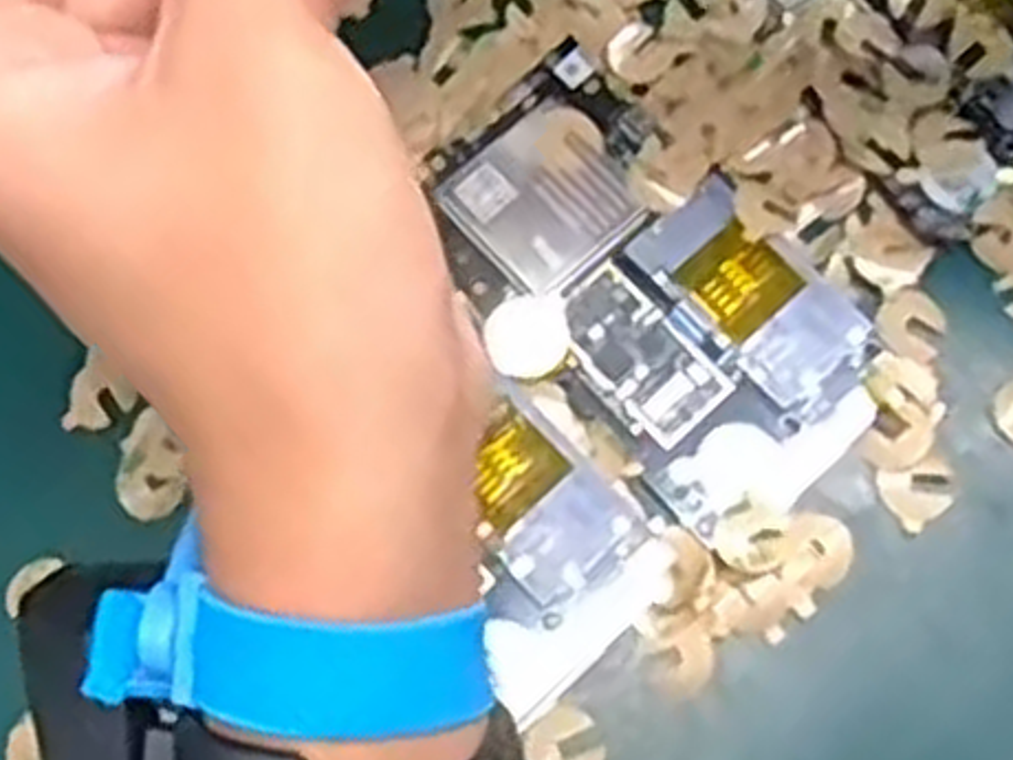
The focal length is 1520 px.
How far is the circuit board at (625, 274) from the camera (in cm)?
38.0
